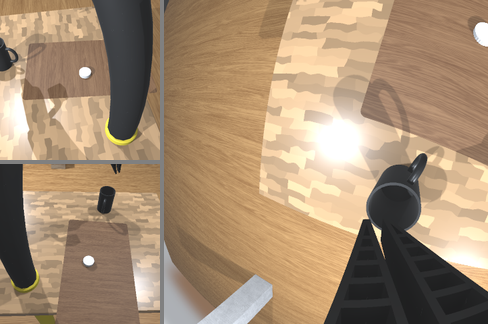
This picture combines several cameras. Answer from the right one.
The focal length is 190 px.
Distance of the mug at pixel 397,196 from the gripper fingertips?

Straight-line range from the fingertips to the mug at pixel 397,196: 0.211 metres.

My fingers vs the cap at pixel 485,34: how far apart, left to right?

The left/right displacement of the cap at pixel 485,34 relative to the tool tip is 0.205 metres right.

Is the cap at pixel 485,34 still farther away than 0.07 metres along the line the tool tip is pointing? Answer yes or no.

yes

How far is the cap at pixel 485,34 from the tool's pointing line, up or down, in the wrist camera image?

In the eye-in-hand camera, the up/down gap between the gripper's aim and the cap at pixel 485,34 is 0.219 metres up.

